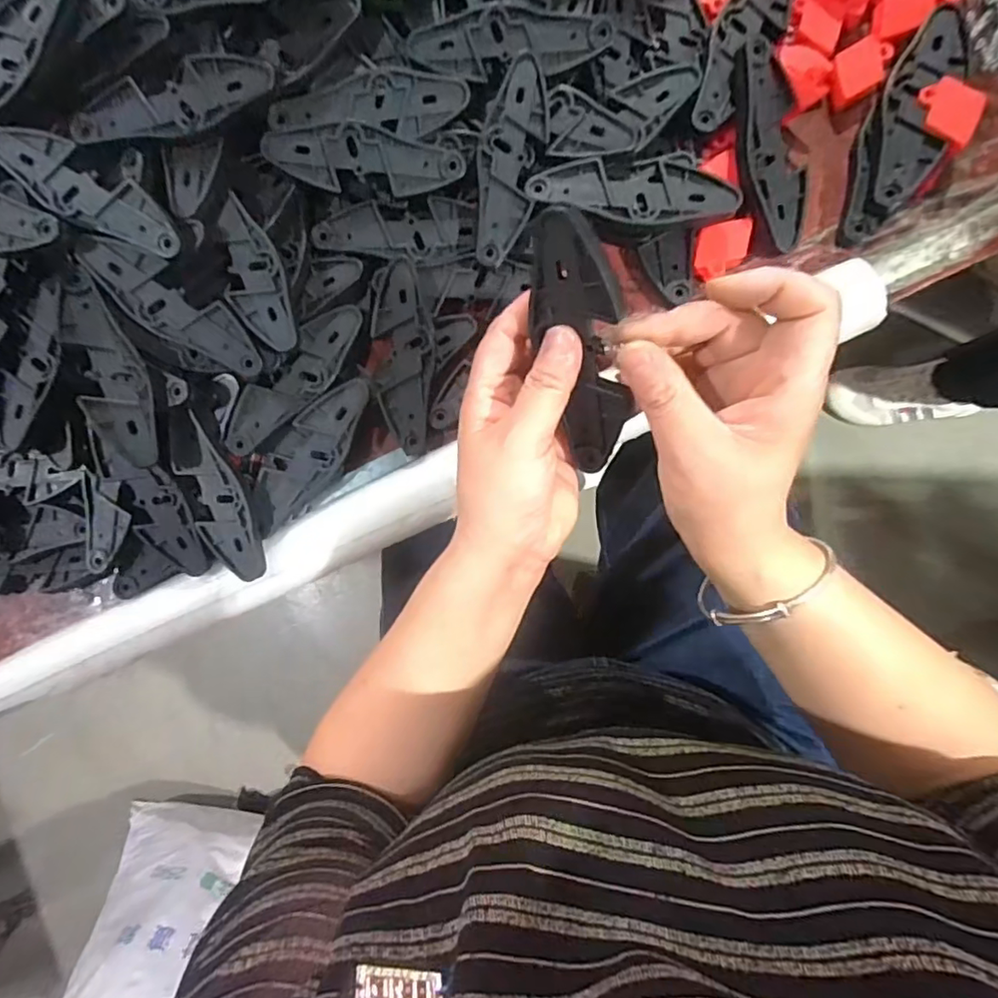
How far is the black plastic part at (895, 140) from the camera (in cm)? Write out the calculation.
Endpoints: (960, 10), (842, 247)
True size ~ 16.2 cm
Apparent size = sqrt((960 - 842)**2 + (247 - 10)**2) = 265 px
Focal length ~ 560 px
Depth = focal length * true size / apparent size = 560 * 16.2 / 265 = 34.2 cm
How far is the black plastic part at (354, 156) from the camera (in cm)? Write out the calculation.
Endpoints: (260, 150), (467, 167)
True size ~ 13.3 cm
Apparent size = sqrt((467 - 260)**2 + (167 - 150)**2) = 208 px
Depth = focal length * true size / apparent size = 560 * 13.3 / 208 = 35.8 cm
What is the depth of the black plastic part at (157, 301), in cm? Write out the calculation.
Endpoints: (81, 240), (260, 373)
True size ~ 14.0 cm
Apparent size = sqrt((260 - 81)**2 + (373 - 240)**2) = 223 px
Depth = focal length * true size / apparent size = 560 * 14.0 / 223 = 35.2 cm
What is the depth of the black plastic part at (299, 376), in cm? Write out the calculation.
Endpoints: (361, 311), (227, 447)
True size ~ 12.9 cm
Apparent size = sqrt((361 - 227)**2 + (447 - 311)**2) = 191 px
Depth = focal length * true size / apparent size = 560 * 12.9 / 191 = 37.8 cm
